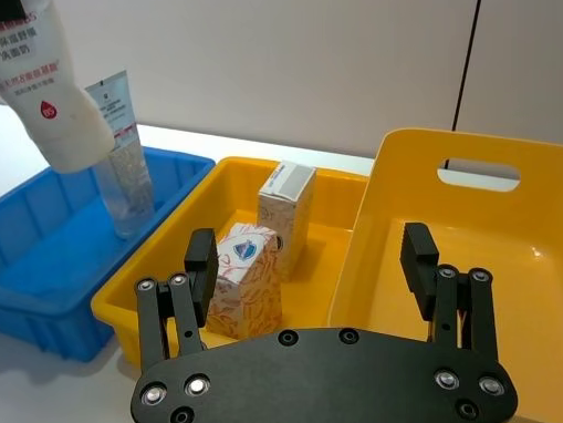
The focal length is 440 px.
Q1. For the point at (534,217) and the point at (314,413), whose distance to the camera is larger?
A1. The point at (534,217), it's more distant.

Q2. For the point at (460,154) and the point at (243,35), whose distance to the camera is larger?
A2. The point at (243,35), it's more distant.

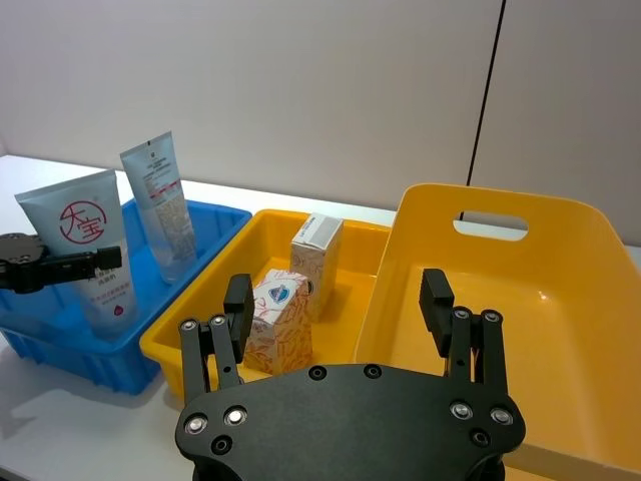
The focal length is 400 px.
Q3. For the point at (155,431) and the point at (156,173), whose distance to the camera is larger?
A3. The point at (156,173), it's more distant.

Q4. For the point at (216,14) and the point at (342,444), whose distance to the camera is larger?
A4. The point at (216,14), it's more distant.

